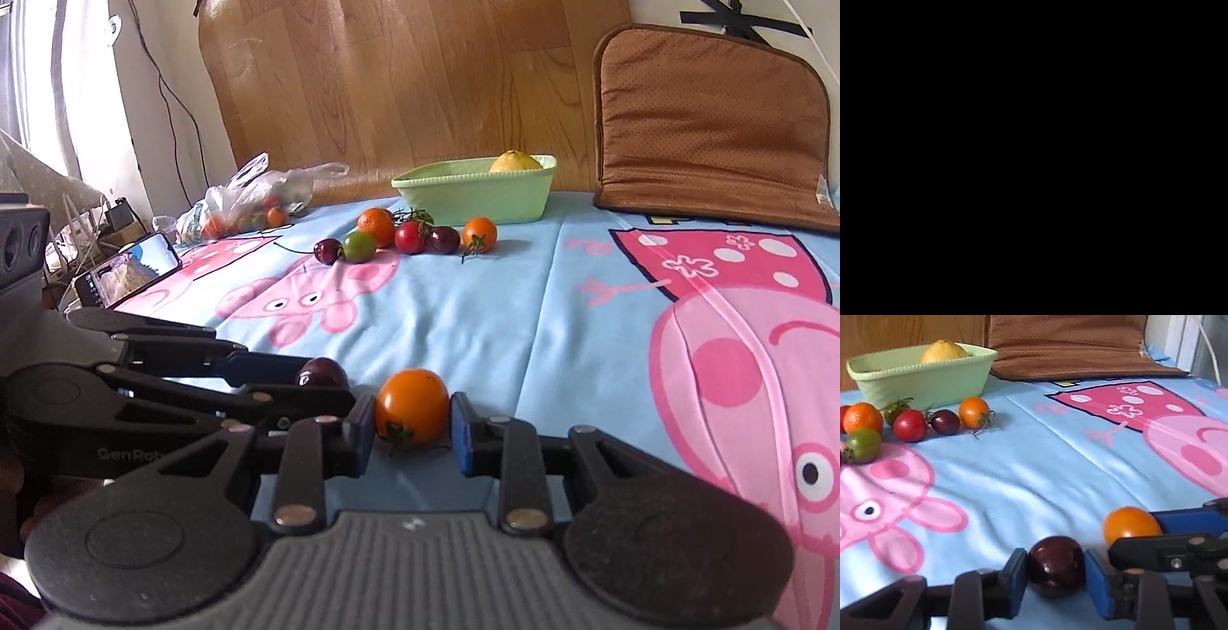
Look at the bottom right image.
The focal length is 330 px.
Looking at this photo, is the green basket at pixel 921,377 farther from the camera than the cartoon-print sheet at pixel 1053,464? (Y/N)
Y

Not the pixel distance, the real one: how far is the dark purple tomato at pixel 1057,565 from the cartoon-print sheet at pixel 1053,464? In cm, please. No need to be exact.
Around 12 cm, point to point.

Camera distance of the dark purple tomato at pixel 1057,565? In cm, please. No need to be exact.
Depth: 14 cm.

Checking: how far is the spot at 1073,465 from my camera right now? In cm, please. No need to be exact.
The camera is 26 cm from the spot at 1073,465.

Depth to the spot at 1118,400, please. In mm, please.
Approximately 396 mm.

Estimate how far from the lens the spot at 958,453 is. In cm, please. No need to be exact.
Close to 26 cm.

